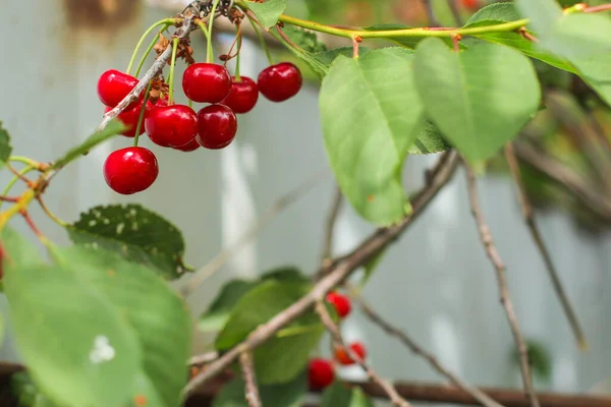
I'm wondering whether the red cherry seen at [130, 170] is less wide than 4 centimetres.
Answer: Yep.
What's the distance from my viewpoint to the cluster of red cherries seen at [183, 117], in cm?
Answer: 32.3
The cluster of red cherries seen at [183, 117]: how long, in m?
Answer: 0.073
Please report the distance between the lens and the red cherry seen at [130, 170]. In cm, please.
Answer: 32.4
